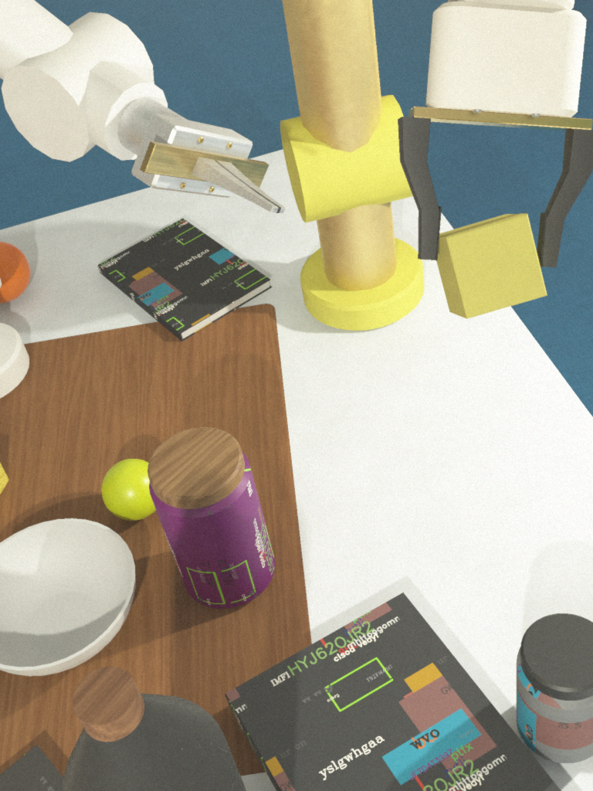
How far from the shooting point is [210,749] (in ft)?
1.715

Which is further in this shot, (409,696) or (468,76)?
(409,696)

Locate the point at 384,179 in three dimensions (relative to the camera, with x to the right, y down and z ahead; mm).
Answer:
(85, -209, 1000)

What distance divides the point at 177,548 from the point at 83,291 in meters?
0.500

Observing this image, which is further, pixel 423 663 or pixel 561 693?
pixel 423 663

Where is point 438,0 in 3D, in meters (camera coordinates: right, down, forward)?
(0.494, -1.376, 3.605)

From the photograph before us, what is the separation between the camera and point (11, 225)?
2.968 metres

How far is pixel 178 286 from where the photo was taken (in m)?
1.192

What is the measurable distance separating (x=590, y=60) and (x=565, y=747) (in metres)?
2.837

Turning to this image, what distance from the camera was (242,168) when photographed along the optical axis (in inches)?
31.43

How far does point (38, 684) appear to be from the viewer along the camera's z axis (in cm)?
85.3

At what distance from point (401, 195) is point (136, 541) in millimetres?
425

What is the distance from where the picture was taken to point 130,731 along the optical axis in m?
0.481

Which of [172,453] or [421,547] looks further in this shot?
[421,547]

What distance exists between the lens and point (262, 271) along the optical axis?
121.0cm

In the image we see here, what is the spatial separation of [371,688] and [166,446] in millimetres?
244

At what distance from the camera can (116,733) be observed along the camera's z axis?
1.561 ft
